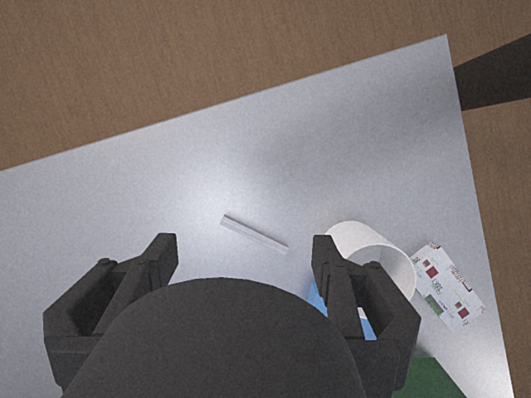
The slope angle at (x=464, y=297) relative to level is 9 degrees.
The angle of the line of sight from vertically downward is 9 degrees.
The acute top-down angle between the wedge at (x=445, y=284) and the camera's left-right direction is 49 degrees.
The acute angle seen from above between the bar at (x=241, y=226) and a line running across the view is 27 degrees.
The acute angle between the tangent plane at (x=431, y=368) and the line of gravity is 0 degrees.
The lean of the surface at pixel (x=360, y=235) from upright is 0 degrees.
